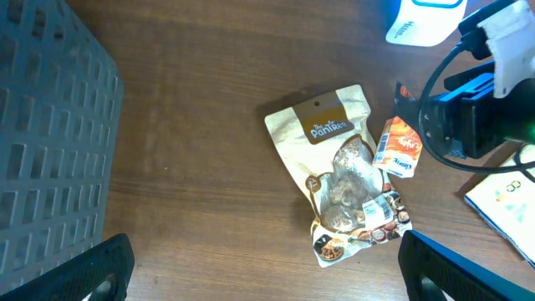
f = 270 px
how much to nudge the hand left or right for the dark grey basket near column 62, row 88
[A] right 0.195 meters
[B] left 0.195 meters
[B] left 0.195 meters
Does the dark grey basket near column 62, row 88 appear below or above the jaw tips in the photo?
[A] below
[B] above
[B] above
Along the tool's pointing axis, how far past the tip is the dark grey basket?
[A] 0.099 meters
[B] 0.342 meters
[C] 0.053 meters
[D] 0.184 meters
[D] 0.184 meters
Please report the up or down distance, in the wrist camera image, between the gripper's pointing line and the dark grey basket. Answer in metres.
up 0.014 meters
